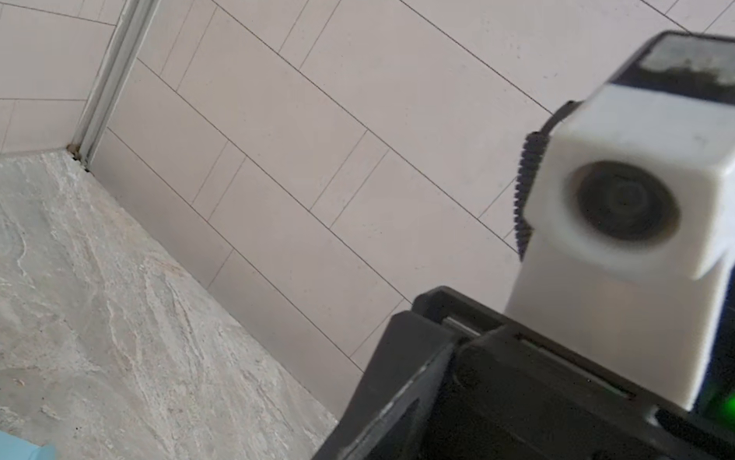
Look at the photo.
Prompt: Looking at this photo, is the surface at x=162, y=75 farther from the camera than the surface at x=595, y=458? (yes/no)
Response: Yes.

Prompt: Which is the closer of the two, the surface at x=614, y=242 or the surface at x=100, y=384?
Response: The surface at x=614, y=242.

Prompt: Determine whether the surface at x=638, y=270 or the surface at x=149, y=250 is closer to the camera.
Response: The surface at x=638, y=270.

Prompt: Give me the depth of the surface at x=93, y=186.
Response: 738 mm.

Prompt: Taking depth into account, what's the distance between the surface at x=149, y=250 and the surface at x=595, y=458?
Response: 676 mm.

